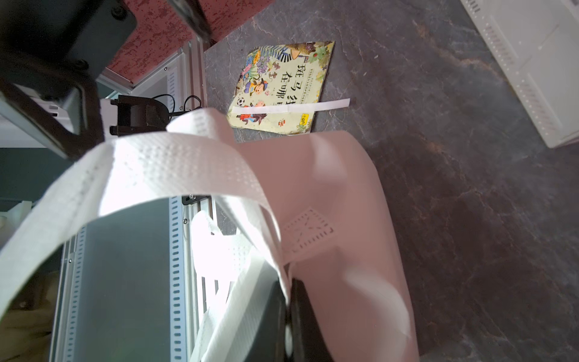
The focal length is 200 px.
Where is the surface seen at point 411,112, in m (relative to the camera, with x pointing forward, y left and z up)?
(0.277, -0.171, 0.082)

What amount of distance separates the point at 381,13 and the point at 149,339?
0.684 meters

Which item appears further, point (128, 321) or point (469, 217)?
point (128, 321)

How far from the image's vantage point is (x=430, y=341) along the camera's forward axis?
0.735ft

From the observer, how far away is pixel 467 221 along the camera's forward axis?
0.230 metres

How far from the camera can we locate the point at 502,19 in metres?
0.222

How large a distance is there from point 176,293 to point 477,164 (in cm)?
50.9

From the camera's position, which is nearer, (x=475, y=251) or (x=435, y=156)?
(x=475, y=251)

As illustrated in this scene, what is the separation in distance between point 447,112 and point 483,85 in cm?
4.6

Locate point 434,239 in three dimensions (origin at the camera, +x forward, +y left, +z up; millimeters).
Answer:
(239, -176, -68)

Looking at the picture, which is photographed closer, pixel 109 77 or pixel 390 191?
pixel 390 191

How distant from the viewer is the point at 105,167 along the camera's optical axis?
0.204 feet

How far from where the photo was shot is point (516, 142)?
22.6 cm

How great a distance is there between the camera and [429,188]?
252 mm

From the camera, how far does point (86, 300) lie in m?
0.505

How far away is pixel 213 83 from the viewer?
462 millimetres

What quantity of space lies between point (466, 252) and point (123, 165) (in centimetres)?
31.0
